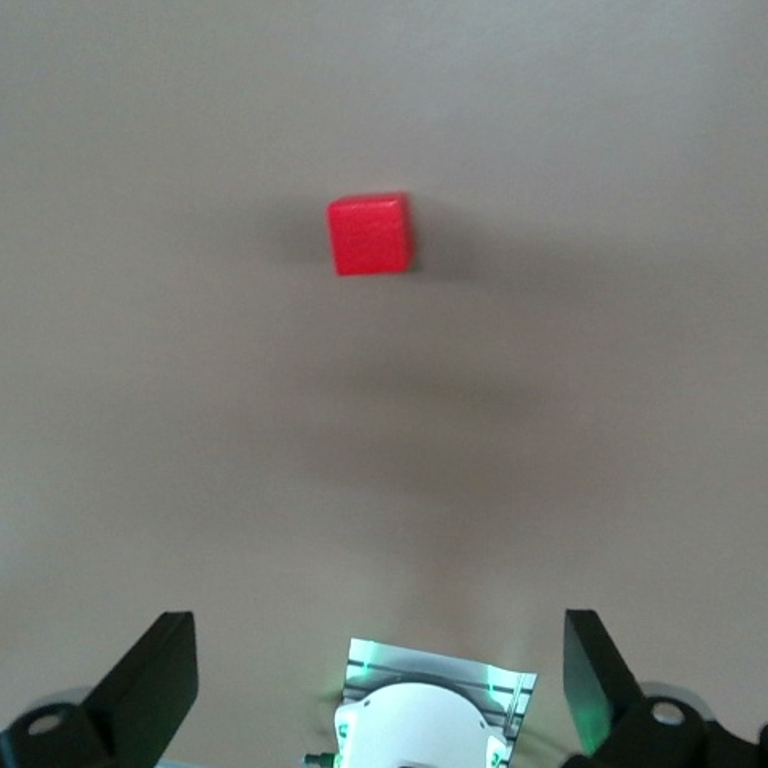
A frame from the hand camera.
Find the left/right offset of the red block relative to the tips of the gripper. -> My estimate is 23 millimeters left.
Suppose you drive the end effector forward by 130 millimeters. Would you still come up short of the red block? -> yep
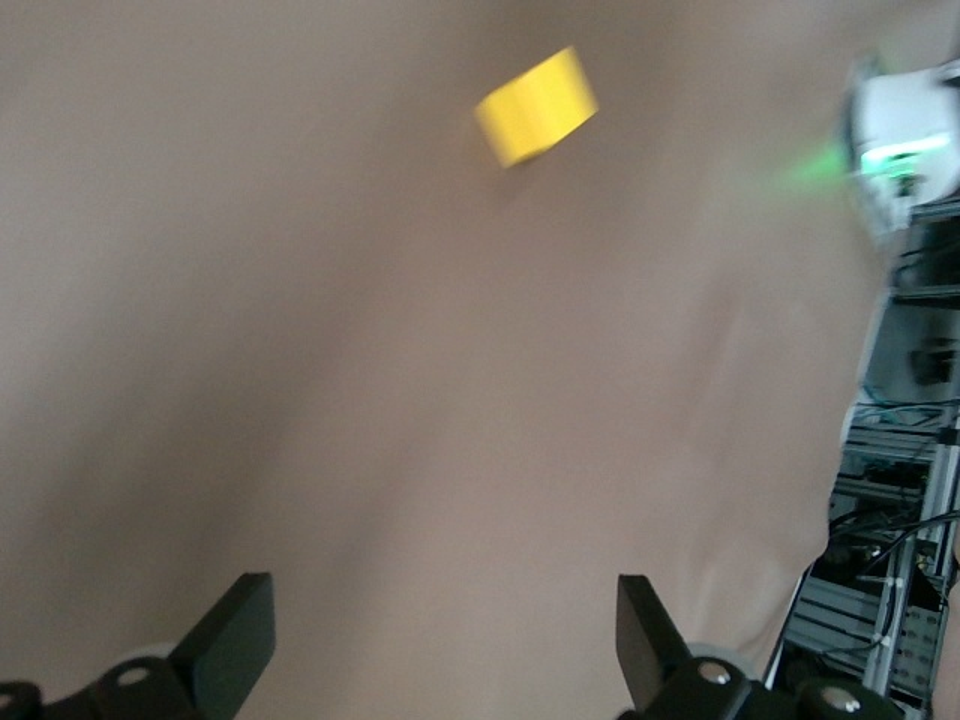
Find the left/right offset of the block relative to the tips of the gripper. -> My estimate is 53 millimeters right.
Suppose you drive the end effector forward by 100 millimeters. Would you still come up short of the block? -> yep
